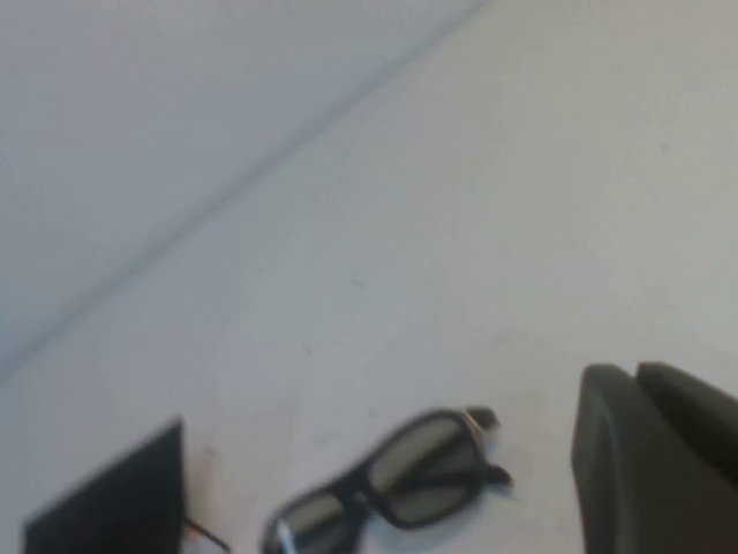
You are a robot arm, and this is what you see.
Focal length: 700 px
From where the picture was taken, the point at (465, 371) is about 43.2 cm away.
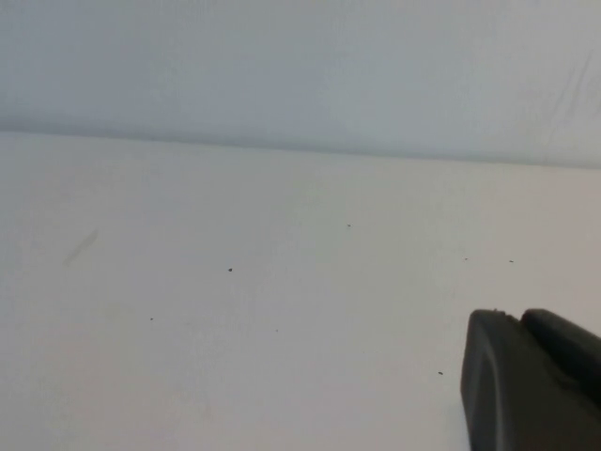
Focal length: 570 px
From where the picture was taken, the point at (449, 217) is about 58.1 cm away.
